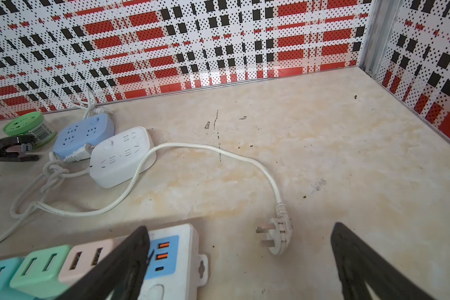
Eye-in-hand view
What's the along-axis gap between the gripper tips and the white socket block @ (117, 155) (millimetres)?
Estimated 201 millimetres.

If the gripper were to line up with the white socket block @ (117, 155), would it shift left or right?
Hmm, left.

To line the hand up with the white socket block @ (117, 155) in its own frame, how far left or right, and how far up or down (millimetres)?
You'd move 201 millimetres to the left and 86 millimetres down.

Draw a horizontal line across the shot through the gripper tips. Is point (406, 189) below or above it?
Point (406, 189) appears above the gripper tips in the shot.

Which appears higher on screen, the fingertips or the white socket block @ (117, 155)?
The white socket block @ (117, 155) is higher in the frame.

